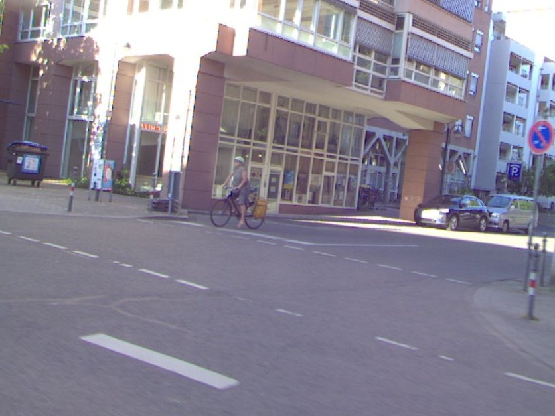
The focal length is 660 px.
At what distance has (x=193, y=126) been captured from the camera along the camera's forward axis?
2161 centimetres

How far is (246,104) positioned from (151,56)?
680cm

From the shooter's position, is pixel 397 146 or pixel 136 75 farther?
pixel 397 146

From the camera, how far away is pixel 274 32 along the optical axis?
21.8 metres

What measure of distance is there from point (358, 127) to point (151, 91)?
12607mm

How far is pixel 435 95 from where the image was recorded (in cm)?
2907

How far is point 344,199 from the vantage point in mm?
34537

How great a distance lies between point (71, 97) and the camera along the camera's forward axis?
95.4 ft

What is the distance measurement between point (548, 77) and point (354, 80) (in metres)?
50.3

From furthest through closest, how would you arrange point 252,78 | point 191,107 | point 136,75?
point 136,75, point 252,78, point 191,107

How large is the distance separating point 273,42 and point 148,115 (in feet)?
22.8

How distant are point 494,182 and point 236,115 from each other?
121 ft

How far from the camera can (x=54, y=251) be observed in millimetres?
9581

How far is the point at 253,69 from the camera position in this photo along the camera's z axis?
75.2 ft

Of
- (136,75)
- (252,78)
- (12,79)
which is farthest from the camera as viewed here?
(12,79)

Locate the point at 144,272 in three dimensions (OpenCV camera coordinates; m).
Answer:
(-1.75, 0.81, 8.79)

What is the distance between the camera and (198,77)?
21.5 m

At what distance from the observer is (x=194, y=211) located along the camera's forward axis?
2150cm

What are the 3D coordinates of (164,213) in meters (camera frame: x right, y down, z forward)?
(-3.07, 0.13, 18.14)

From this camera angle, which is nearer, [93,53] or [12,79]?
[93,53]

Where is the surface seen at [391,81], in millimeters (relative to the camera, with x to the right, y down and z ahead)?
(4865, -5192, 27521)

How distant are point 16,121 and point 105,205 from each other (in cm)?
1533

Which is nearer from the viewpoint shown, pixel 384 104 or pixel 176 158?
pixel 176 158
